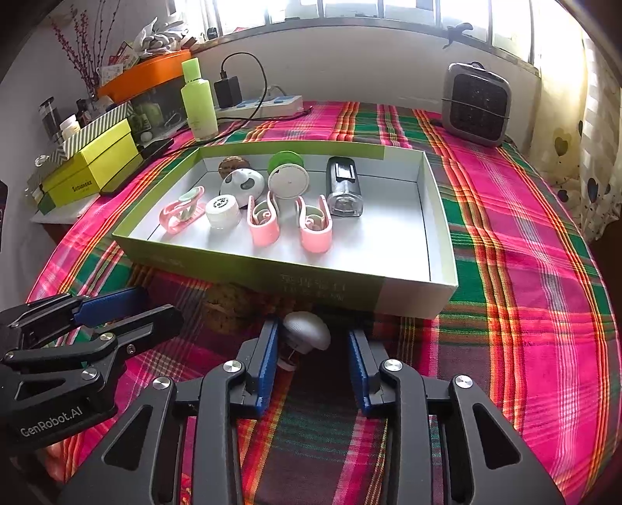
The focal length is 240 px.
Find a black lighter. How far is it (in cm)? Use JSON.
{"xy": [344, 186], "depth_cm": 17.1}
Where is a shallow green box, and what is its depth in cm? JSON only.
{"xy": [342, 289], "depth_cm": 11.7}
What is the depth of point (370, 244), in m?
0.161
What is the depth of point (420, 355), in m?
0.112
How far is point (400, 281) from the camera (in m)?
0.101
